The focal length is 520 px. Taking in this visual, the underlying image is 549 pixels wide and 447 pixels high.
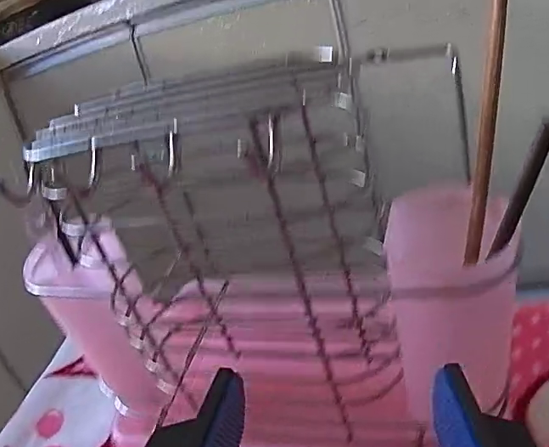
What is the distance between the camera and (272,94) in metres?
0.182

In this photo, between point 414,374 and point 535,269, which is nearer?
point 414,374

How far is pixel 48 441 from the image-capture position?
1.287 feet

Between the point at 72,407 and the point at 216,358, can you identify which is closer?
the point at 216,358

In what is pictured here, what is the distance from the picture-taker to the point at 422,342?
22.2cm

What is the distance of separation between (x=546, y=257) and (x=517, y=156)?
24.5 centimetres

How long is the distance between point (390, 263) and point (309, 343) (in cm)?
16.6

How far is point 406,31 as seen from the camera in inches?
32.57

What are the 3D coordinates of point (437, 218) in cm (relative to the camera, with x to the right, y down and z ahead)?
(7.0, -0.2, 22.0)

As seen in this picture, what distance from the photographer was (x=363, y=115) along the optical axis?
92.7 cm

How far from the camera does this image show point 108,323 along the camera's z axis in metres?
0.295

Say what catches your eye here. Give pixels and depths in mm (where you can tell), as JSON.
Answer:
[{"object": "wire rack", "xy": [254, 215]}, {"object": "pink cup", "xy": [453, 300], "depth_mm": 198}, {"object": "pink container", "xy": [84, 308], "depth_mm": 285}]

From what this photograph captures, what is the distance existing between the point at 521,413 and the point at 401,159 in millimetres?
704

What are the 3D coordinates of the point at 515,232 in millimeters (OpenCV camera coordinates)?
(96, 3, 193)

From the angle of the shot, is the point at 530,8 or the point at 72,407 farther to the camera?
the point at 530,8

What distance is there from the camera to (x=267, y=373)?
0.340m

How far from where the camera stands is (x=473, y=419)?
0.089 meters

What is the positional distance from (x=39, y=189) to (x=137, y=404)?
0.570ft
